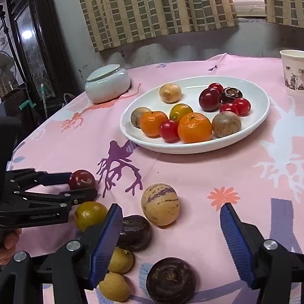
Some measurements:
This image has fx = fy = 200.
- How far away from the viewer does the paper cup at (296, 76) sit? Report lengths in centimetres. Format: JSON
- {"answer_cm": 30.0}
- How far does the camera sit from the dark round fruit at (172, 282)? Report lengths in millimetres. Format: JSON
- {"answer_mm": 128}
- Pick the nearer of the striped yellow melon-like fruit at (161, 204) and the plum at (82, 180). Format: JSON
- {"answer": "striped yellow melon-like fruit"}
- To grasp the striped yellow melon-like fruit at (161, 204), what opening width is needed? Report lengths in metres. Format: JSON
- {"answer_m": 0.036}
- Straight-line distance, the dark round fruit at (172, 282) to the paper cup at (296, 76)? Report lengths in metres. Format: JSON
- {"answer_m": 0.391}
